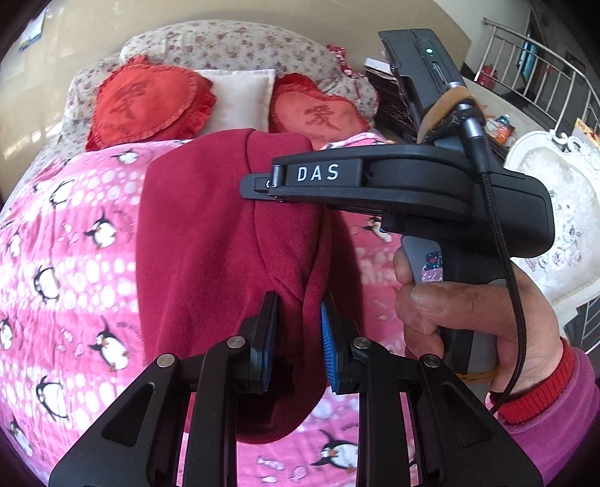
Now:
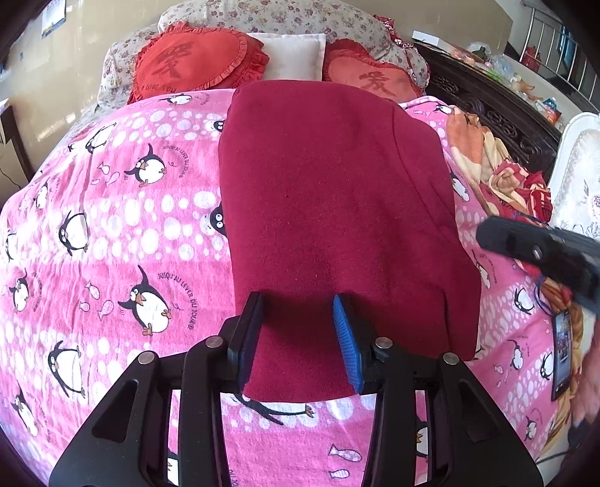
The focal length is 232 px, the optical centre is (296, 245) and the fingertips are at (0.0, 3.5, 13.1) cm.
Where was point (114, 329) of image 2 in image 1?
[87, 366]
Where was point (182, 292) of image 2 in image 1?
[135, 338]
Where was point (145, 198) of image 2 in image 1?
[102, 260]
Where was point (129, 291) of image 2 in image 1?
[96, 336]
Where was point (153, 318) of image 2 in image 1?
[116, 358]
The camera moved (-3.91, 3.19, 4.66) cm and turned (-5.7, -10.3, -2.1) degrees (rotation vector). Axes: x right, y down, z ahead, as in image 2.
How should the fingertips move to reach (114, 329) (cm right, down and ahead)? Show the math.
Match in image 1: (87, 366)
Lens distortion: too large to triangulate
Depth ≈ 14.0 cm
Right of the camera ≈ -15.3 cm
Down from the camera ≈ 7.1 cm
Offset = (right, down, depth) − fingertips = (-15.3, 7.1, 14.0) − (0.0, 3.5, 13.1) = (-15.3, 3.6, 0.9) cm
Between the fingers? no
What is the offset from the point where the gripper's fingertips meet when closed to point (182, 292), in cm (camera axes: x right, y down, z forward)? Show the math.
Match in image 1: (135, 338)
Lens distortion: too large to triangulate
Depth ≈ 16.8 cm
Right of the camera ≈ -9.2 cm
Down from the camera ≈ 3.8 cm
Offset = (right, down, depth) − fingertips = (-9.2, 3.8, 16.8) − (0.0, 3.5, 13.1) = (-9.2, 0.3, 3.7) cm
Between the fingers? no
